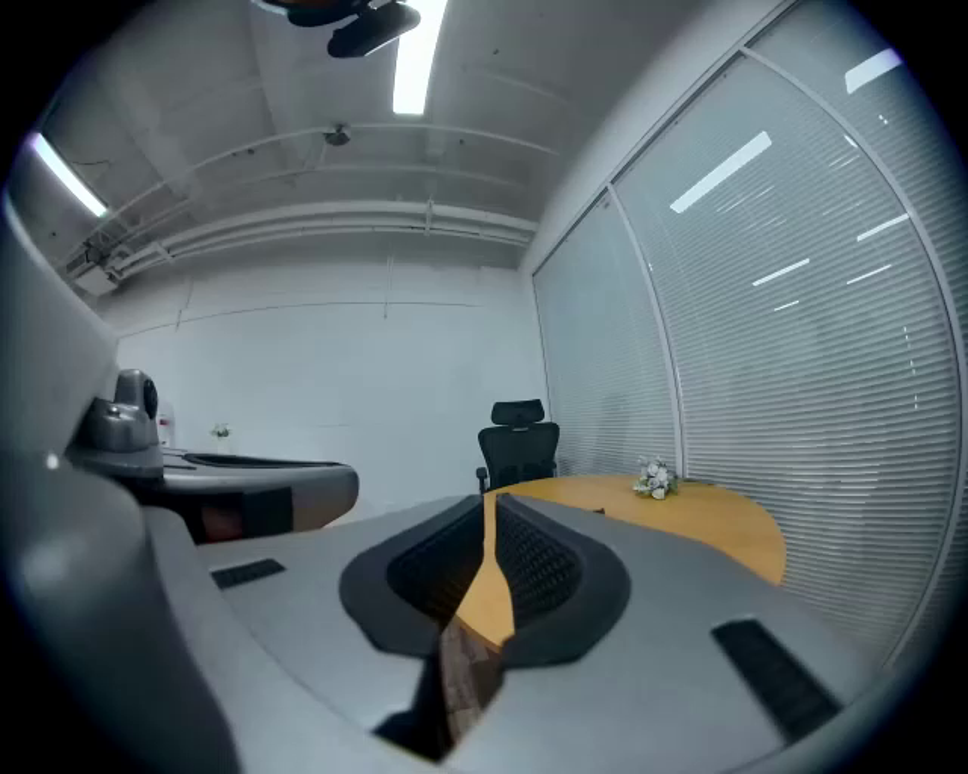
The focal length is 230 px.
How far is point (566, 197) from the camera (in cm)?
144.3
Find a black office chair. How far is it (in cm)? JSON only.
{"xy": [521, 440], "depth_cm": 137.7}
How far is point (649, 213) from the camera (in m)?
0.848
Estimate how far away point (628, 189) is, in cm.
92.6
